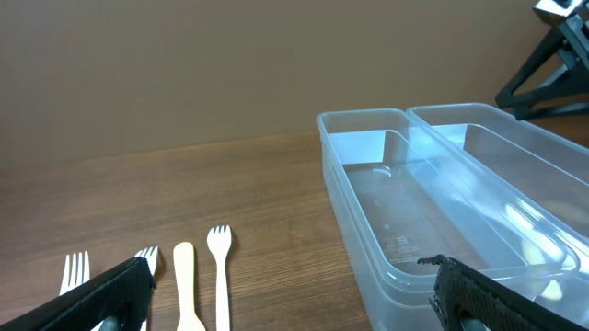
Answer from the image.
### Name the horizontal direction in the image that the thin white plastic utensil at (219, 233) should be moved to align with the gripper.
right

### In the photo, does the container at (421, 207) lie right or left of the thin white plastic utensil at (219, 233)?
right

